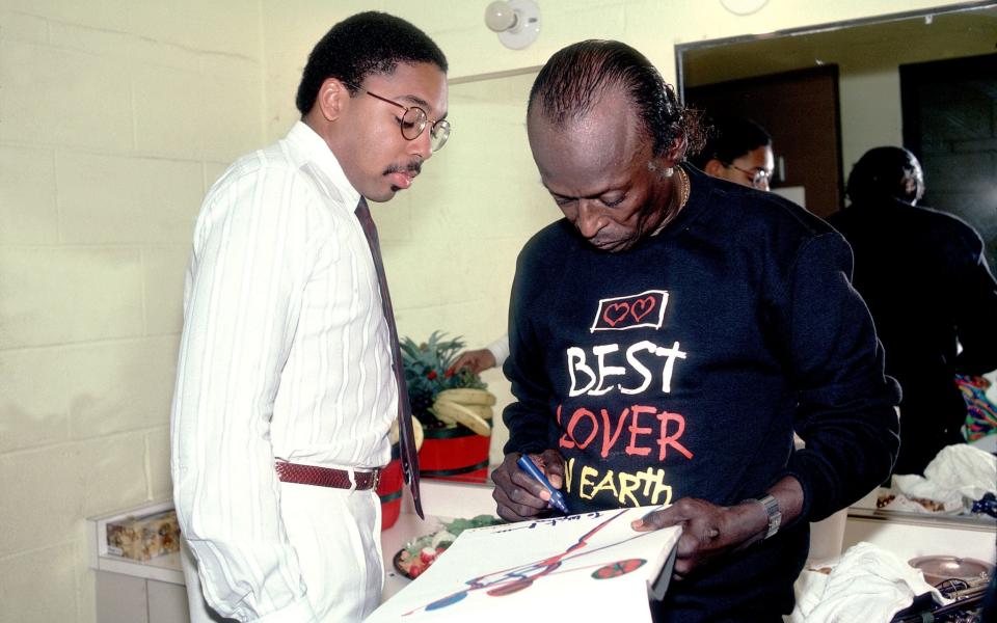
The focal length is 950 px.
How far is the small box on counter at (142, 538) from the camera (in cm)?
210.0
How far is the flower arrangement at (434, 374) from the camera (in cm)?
230.5
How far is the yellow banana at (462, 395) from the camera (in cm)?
227.1
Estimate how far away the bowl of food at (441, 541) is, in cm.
189.4
